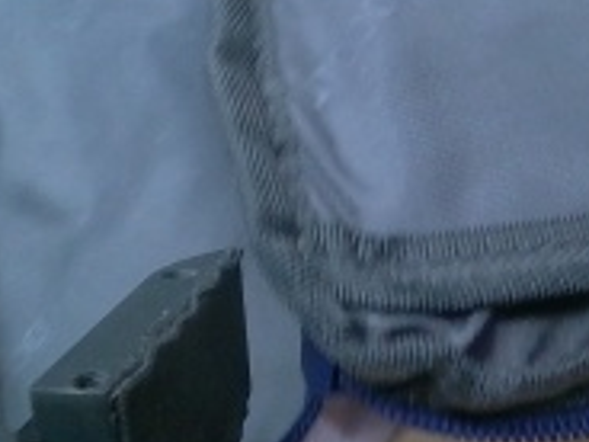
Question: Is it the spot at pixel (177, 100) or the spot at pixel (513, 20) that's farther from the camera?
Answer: The spot at pixel (177, 100)

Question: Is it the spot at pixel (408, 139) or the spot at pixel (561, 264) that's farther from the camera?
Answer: The spot at pixel (408, 139)

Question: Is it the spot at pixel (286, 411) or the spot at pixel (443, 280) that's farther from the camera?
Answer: The spot at pixel (286, 411)

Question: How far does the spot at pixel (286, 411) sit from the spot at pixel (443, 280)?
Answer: Around 1.9 inches

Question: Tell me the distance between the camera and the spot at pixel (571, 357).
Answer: Around 3.5 inches

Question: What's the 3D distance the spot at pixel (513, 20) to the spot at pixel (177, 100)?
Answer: Around 3.5 inches

